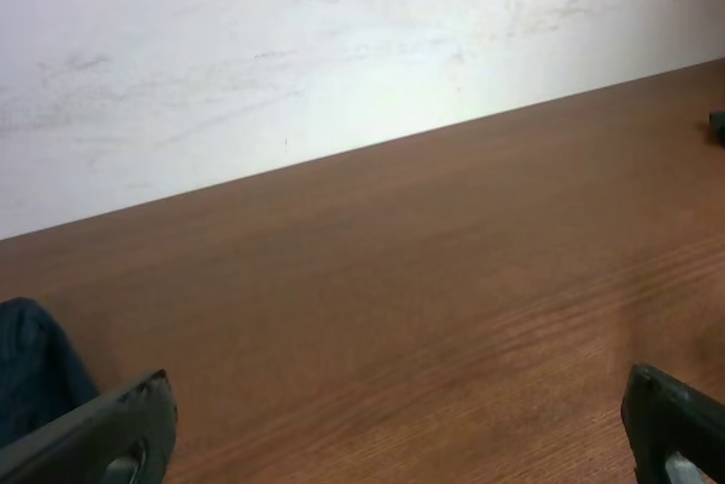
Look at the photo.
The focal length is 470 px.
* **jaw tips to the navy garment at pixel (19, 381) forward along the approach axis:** 142 millimeters.
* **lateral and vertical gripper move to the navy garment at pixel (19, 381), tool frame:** Left 237 millimeters, down 139 millimeters.
